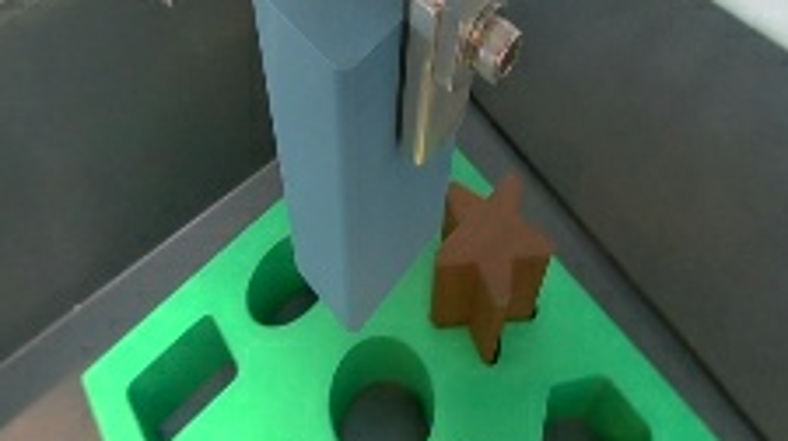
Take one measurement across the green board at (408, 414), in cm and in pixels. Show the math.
Actual size: about 29.4 cm
Opposite edges: (96, 414), (691, 414)
Apparent size = 691 - 96 = 595 px
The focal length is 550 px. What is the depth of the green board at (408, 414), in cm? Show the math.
Distance from the camera = focal length * actual size / apparent size = 550 * 29.4 / 595 = 27.2 cm
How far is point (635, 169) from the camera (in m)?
0.335
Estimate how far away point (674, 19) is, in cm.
32.0
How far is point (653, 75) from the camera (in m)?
0.328
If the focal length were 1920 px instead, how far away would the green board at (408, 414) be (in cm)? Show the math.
Distance from the camera = focal length * actual size / apparent size = 1920 * 29.4 / 595 = 94.9 cm
